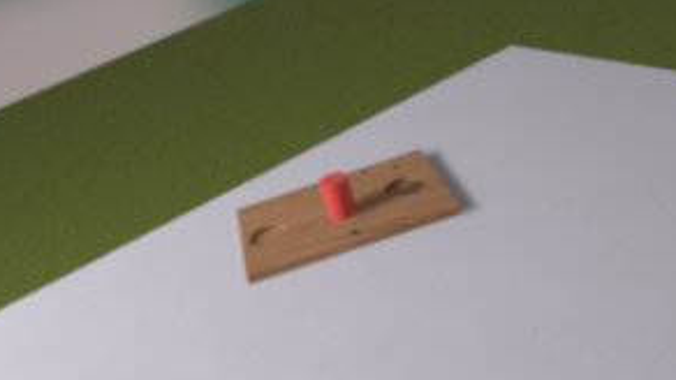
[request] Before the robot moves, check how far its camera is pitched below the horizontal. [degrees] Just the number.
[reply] 25
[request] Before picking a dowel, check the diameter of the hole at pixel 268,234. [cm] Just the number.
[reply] 3
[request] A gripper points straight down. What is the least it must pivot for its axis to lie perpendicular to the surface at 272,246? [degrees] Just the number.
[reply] 5
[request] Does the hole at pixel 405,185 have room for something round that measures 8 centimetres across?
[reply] no
